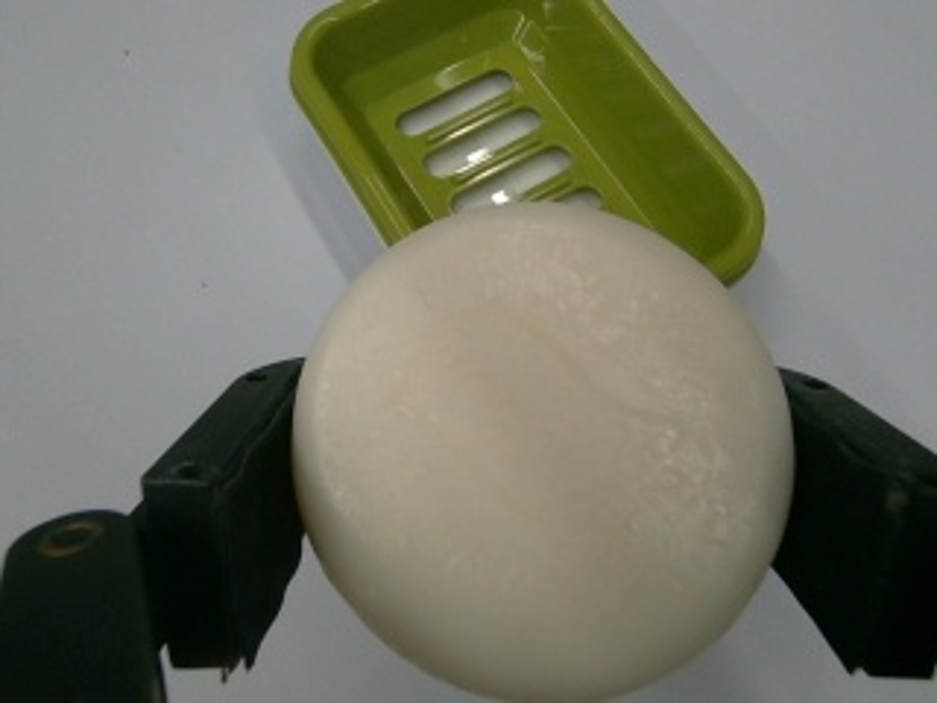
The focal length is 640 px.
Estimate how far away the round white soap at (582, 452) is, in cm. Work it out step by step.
Physical size ≈ 5.9 cm
Edge pixels: (294, 452), (792, 452)
Apparent size = 792 − 294 = 498 px
Distance = focal length × physical size ÷ apparent size = 640 × 5.9 ÷ 498 = 7.6 cm
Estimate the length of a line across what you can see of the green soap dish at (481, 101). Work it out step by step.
Physical size ≈ 11.8 cm
Edge pixels: (297, 97), (724, 149)
Apparent size = √((724 − 297)² + (149 − 97)²) = 430 px
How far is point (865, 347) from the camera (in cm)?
19.4
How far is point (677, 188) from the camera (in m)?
0.18
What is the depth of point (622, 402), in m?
0.07
